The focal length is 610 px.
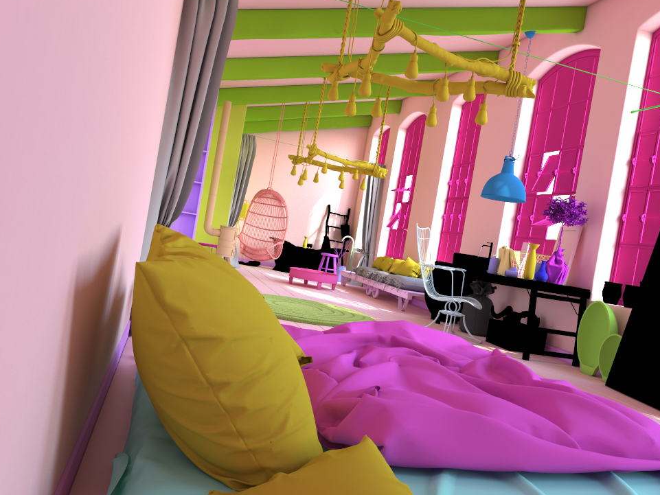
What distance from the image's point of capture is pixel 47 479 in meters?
1.39

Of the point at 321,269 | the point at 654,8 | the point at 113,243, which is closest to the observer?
the point at 113,243

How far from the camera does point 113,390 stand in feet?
9.48

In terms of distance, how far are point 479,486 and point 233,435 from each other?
0.79m

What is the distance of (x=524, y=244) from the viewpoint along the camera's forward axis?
8.10 metres

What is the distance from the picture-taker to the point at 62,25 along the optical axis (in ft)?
2.70

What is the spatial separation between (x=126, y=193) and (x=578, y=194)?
19.1 ft

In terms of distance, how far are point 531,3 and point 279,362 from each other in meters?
6.64

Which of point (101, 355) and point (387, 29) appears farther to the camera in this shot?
point (387, 29)

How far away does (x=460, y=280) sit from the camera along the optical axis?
848cm

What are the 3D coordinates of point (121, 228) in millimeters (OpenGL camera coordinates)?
(-796, 71, -2330)

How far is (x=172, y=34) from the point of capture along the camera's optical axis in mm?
3665

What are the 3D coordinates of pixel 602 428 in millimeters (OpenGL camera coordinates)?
(970, -645, -2164)

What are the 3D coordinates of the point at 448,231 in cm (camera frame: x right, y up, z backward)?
(203, 27, -1039)

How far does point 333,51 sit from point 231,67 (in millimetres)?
1417

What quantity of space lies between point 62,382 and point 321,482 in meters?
0.63

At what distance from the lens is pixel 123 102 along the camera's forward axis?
66.3 inches

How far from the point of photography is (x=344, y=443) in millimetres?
1823

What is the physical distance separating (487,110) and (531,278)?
3.69 metres

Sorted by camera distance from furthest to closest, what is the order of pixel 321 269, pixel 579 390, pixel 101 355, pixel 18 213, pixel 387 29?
pixel 321 269 → pixel 387 29 → pixel 579 390 → pixel 101 355 → pixel 18 213

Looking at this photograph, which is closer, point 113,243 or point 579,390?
point 113,243

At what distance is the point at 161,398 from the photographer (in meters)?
1.53
